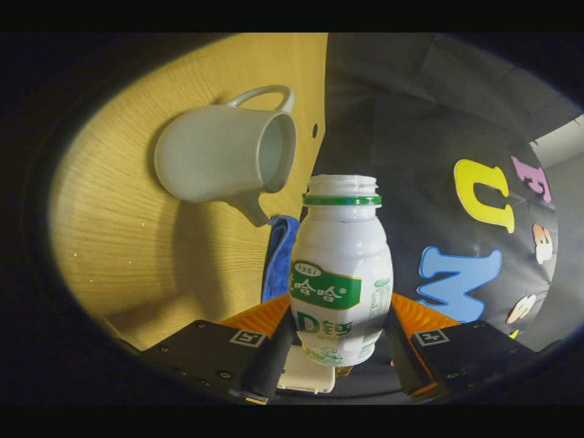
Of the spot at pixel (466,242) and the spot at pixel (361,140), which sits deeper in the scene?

The spot at pixel (361,140).

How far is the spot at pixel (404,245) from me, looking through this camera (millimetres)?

435 mm.

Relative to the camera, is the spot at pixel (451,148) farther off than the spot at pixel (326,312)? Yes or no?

Yes.

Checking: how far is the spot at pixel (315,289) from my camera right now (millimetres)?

85 mm.

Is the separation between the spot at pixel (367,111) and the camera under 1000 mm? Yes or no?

Yes.

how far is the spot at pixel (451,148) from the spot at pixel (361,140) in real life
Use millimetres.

361 mm.

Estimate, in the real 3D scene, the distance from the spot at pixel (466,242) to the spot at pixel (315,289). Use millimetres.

610 mm.

